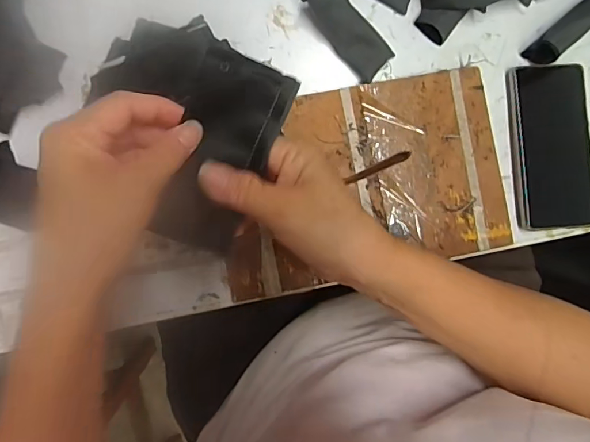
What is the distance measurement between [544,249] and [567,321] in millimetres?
746

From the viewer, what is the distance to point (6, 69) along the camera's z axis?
15.23 inches

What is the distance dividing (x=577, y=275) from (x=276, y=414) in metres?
0.786

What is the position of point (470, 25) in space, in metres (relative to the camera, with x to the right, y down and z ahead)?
(0.177, -0.197, 0.423)

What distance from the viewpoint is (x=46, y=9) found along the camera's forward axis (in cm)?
39.9

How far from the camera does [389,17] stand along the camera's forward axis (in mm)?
420

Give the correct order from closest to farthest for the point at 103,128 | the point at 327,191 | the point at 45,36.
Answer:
the point at 103,128 < the point at 327,191 < the point at 45,36

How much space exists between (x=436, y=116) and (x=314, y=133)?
0.119 meters

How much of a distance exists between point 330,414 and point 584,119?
0.365 m

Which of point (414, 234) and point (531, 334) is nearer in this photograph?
point (531, 334)

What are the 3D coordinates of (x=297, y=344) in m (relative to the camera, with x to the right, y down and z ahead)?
(0.003, 0.110, 0.422)

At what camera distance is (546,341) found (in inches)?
10.64

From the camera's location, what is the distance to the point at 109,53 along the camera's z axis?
0.409 metres

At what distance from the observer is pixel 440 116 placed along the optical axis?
416 mm

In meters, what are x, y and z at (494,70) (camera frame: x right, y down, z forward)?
(0.200, -0.151, 0.426)

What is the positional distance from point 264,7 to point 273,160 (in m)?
0.232

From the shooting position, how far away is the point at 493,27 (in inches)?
16.72

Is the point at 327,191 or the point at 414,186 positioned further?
the point at 414,186

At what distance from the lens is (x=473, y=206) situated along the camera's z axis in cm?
42.2

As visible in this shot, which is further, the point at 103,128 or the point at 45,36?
the point at 45,36

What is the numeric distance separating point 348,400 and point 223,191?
17.0 cm

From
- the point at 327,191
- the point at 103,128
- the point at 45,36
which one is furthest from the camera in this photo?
the point at 45,36

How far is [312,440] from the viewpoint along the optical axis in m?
0.280
